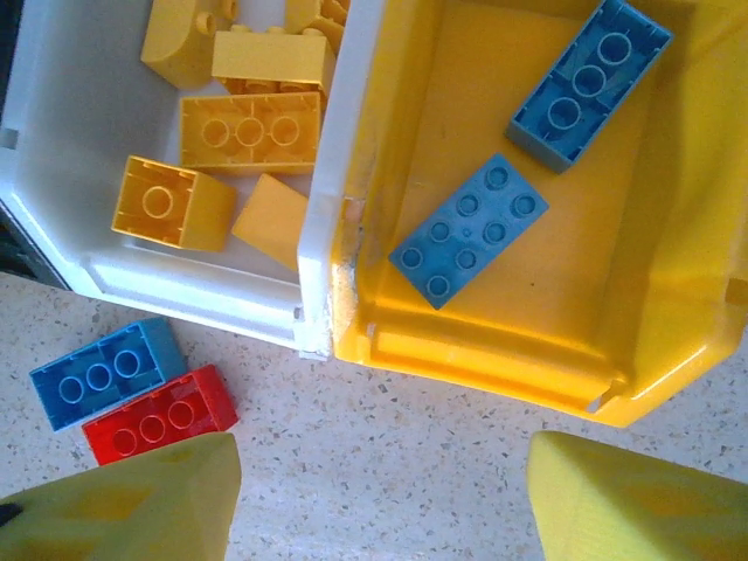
If you traced a finger across the picture starting from its left side, would it hit the small blue plastic brick at (497, 205) after the blue lego at (136, 359)?
Yes.
Cutting the print down the middle and keeping only the right piece, would you still have most of the yellow bin at (616, 300)?
Yes.
Which way does the red lego at (193, 406) slide in the picture if it's pulled toward the small blue plastic brick at (497, 205), left or right?
Right.
